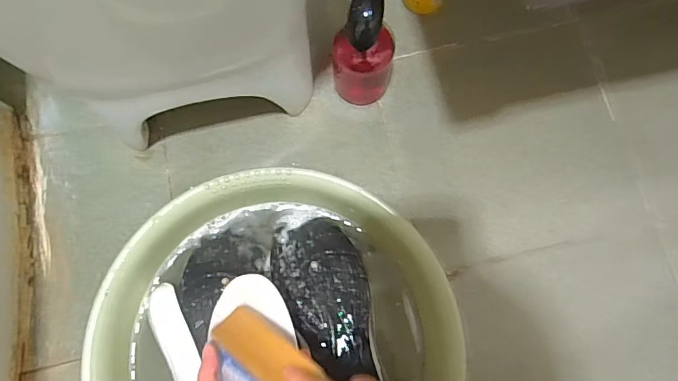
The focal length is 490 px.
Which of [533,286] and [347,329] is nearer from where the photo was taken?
[347,329]

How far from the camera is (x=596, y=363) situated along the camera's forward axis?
61.5cm

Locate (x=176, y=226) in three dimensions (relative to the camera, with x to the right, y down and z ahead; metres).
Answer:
(-0.173, 0.038, 0.514)

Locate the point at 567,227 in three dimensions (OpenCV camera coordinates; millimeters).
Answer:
(297, 47, 649)

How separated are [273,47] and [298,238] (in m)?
0.210

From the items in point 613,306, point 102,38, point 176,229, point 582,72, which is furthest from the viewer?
point 582,72

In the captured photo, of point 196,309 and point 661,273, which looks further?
point 661,273

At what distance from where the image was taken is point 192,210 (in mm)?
512

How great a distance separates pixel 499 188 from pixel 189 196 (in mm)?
399

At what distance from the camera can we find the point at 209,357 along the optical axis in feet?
1.324

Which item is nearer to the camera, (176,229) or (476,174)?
(176,229)

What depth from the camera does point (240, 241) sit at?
1.808 feet

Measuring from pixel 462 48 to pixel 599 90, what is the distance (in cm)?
19.9

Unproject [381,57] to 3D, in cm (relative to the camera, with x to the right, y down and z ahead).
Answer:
(5.0, -15.7, 57.5)

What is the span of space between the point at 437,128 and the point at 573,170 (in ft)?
0.609

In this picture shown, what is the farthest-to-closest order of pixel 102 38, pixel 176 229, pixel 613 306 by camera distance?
pixel 613 306, pixel 176 229, pixel 102 38

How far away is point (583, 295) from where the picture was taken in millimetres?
630

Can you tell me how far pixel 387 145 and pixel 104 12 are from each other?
0.379m

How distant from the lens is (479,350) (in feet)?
2.005

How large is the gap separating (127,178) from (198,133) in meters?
0.113

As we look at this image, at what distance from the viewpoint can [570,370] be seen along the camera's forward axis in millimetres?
614

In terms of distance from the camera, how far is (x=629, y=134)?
674 millimetres

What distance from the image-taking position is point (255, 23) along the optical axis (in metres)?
0.472
